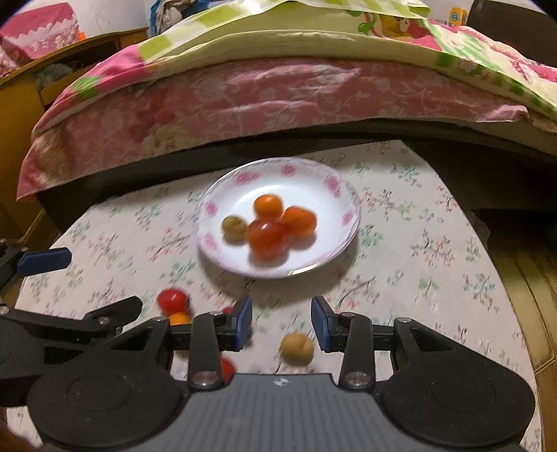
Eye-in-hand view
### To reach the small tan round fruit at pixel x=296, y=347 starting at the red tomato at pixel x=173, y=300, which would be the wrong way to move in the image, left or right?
left

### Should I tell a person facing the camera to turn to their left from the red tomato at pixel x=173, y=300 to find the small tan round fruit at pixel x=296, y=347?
yes

